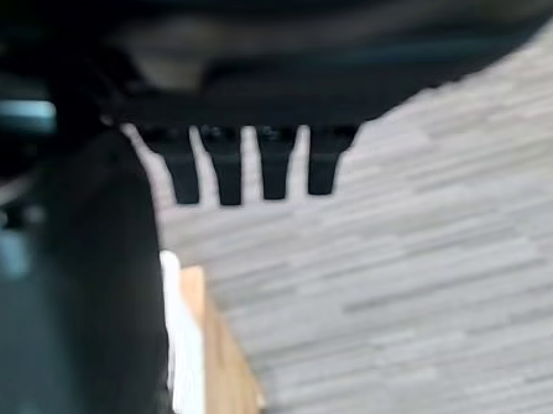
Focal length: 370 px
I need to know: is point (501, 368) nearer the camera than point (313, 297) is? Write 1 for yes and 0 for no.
1
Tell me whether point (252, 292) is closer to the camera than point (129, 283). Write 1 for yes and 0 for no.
0
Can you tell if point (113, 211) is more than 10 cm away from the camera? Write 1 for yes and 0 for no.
0
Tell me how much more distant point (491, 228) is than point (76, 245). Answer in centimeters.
96.0 cm.
